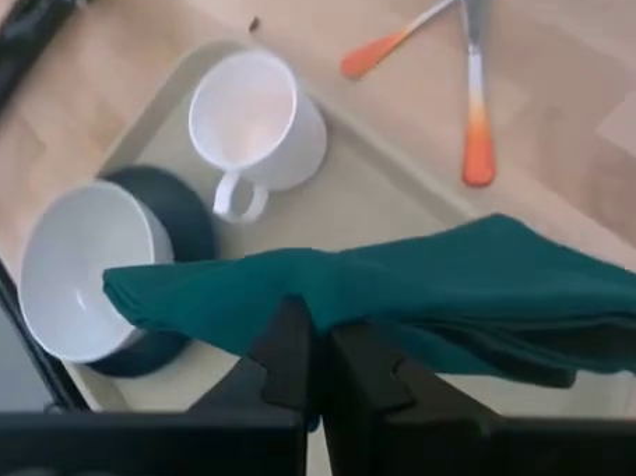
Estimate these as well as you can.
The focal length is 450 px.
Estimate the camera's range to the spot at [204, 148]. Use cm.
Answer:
32.2 centimeters
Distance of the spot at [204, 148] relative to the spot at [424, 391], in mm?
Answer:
290 millimeters
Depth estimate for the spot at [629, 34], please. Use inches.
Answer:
13.1 inches
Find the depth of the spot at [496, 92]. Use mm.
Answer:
354 millimeters
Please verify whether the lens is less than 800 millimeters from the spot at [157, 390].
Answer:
yes
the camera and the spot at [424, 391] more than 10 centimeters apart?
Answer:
no
